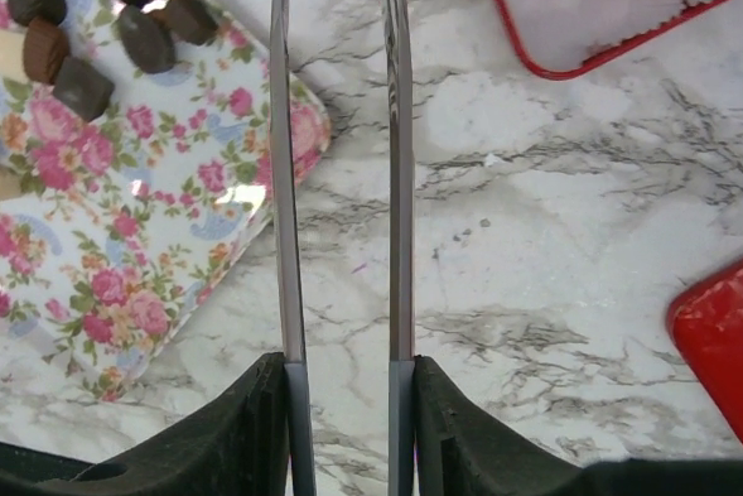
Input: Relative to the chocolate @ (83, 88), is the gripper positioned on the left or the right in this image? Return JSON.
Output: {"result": "right"}
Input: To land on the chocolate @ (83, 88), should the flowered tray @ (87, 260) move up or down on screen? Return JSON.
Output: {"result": "up"}
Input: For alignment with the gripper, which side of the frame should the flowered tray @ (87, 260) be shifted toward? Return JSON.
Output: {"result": "right"}
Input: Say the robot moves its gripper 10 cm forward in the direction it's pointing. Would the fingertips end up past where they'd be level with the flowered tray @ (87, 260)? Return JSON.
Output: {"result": false}
